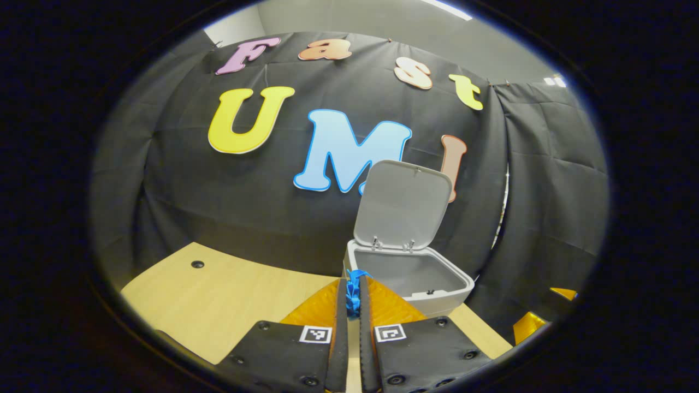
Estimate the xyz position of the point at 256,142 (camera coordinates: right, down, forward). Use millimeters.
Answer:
(-325, -243, 532)

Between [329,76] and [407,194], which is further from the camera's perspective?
[329,76]

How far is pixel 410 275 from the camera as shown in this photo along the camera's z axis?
16.19 inches

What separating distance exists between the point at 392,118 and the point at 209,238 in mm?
955

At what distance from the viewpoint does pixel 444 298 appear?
189 mm

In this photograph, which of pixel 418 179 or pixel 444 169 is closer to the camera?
pixel 418 179

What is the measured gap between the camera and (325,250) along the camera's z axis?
652 mm

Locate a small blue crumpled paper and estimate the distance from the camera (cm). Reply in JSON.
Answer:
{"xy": [354, 279], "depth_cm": 13.3}

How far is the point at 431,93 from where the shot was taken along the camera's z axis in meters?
0.583

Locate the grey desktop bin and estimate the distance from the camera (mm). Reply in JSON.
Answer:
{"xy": [437, 305], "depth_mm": 191}

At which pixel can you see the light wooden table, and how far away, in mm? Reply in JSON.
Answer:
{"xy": [218, 299], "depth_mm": 334}

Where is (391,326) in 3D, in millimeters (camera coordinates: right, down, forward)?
(20, 66, 60)

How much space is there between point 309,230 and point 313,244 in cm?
6.8

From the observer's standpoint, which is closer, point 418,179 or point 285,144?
point 418,179

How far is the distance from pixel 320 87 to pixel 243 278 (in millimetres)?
857

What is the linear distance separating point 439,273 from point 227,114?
0.908m

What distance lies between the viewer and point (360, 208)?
374 millimetres

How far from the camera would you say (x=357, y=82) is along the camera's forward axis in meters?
0.542

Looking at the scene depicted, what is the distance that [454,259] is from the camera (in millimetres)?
734

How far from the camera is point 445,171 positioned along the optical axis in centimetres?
65.3
